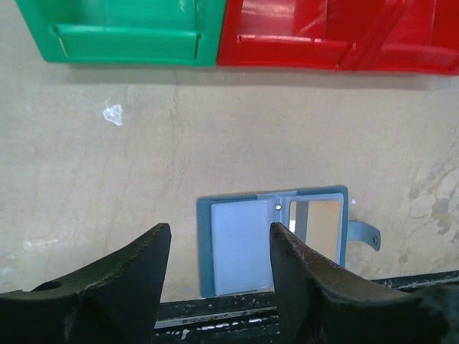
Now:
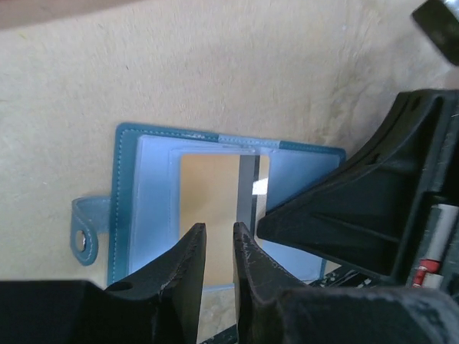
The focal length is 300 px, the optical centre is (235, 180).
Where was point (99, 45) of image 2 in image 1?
[333, 104]
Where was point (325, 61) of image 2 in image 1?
[436, 146]
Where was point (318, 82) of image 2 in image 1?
[428, 157]
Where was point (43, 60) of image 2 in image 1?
[308, 103]
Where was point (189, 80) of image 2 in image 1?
[365, 134]
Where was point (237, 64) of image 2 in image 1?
[390, 133]
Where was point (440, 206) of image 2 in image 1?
out of view
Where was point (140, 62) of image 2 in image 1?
[347, 118]
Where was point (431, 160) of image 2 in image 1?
out of view
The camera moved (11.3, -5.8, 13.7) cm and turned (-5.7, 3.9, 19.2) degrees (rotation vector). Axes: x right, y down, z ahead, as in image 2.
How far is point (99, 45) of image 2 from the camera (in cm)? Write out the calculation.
In image 1: (333, 104)
Lens distortion: small
With the camera's turn undone = (333, 104) rotated by (5.7, -3.9, -19.2) degrees = (279, 48)
Disparity in x = 279 - 99 = 180 px
Pixels from centre = 279 - 235 = 44 px
Depth = (focal length × move right - pixels from centre × move ahead) / disparity = (300 × 11.3 - 44 × 13.7) / 180 = (3390 - 602.8) / 180 = 2787.2 / 180 = 15.5 cm
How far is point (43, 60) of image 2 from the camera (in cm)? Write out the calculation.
In image 1: (308, 103)
Lens distortion: small
With the camera's turn undone = (308, 103) rotated by (5.7, -3.9, -19.2) degrees = (254, 55)
Disparity in x = 254 - 43 = 211 px
Pixels from centre = 254 - 235 = 19 px
Depth = (focal length × move right - pixels from centre × move ahead) / disparity = (300 × 11.3 - 19 × 13.7) / 211 = (3390 - 260.3) / 211 = 3129.7 / 211 = 14.8 cm
